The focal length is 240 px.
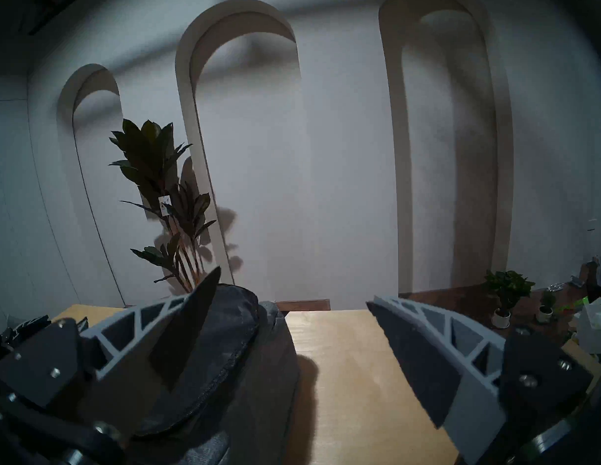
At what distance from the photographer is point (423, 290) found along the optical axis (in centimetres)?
185.1

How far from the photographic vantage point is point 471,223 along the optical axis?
1.657m

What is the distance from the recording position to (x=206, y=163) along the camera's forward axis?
1.729 m

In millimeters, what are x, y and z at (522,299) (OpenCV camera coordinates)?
(1623, 490, 1513)

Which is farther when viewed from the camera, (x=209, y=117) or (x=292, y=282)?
(x=292, y=282)

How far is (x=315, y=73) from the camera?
131.1cm

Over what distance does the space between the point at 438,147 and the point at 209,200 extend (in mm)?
1566

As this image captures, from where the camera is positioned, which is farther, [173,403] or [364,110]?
[364,110]

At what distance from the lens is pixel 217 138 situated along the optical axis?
1.668 meters

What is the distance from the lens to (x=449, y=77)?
1.388 meters

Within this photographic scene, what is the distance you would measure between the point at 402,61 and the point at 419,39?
20.2 centimetres

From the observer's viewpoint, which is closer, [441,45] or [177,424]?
[177,424]

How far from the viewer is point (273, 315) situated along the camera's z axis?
360 millimetres

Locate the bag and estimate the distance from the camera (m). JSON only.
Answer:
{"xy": [265, 393], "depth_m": 0.289}

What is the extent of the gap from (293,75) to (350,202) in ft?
3.025

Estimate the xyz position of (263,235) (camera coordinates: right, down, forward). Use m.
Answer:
(-0.287, 0.026, 1.861)

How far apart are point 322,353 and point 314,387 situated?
79mm

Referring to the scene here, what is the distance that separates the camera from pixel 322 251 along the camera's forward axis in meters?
1.639
